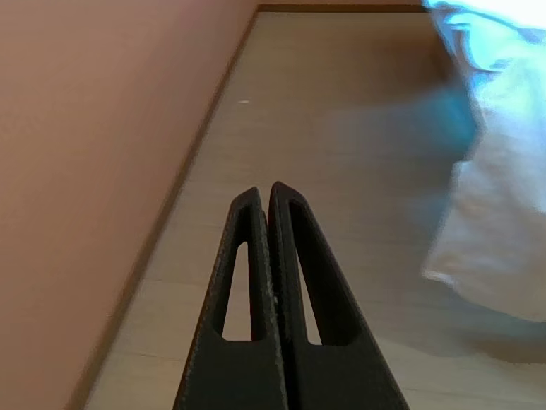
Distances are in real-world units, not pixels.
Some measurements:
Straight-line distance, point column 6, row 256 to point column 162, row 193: 0.614 meters.
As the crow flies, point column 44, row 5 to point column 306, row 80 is 1.446 meters.
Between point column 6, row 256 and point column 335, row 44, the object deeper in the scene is point column 335, row 44.
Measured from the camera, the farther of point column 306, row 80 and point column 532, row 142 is point column 306, row 80.
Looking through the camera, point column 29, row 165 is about 0.578 meters away.
